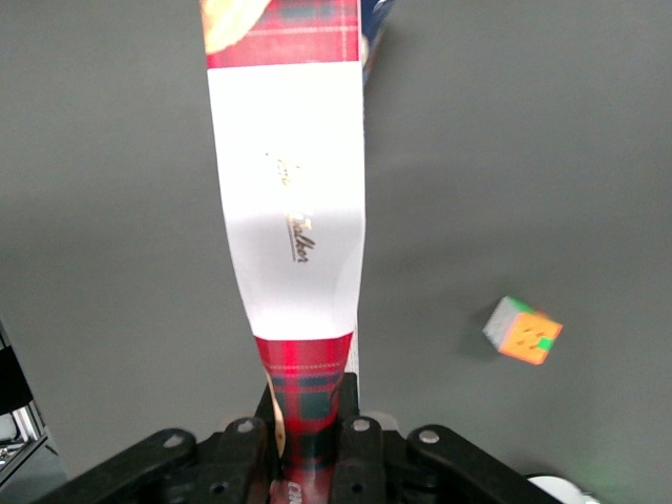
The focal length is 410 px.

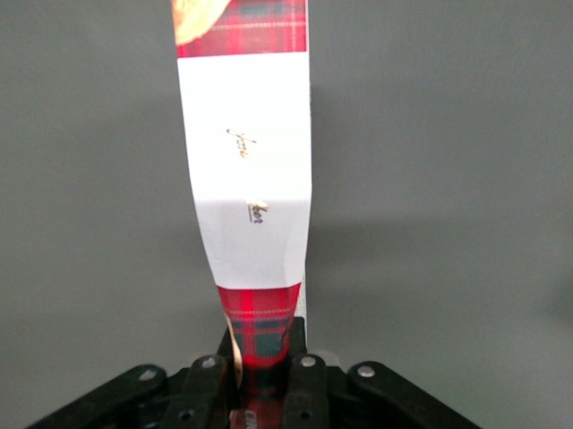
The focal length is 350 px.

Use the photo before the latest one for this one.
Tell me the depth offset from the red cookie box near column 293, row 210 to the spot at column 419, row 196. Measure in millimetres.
~386 millimetres
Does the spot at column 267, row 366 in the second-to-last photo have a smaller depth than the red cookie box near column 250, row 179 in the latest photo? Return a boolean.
false
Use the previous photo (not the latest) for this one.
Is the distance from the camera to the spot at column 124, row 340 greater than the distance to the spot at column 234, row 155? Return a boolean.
true
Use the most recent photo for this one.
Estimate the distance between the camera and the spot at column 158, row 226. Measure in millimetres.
~241 millimetres
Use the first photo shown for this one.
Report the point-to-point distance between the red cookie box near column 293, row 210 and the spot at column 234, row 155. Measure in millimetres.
~21 millimetres
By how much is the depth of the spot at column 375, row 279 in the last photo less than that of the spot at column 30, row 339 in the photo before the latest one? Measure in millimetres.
277 millimetres
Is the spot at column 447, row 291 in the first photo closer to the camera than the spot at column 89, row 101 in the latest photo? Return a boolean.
false
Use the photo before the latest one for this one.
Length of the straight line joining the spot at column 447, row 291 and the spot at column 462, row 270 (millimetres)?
~33 millimetres
